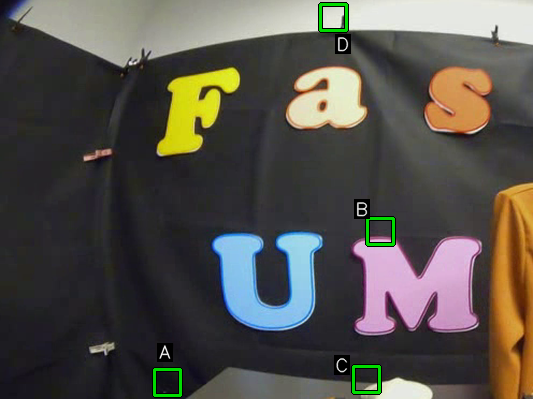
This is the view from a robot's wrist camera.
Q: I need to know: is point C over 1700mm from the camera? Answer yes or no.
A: No
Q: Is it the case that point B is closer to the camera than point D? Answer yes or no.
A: Yes
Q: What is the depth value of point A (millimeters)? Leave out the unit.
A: 1077
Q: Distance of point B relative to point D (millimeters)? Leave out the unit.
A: 853
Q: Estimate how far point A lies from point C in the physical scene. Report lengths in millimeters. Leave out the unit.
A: 719
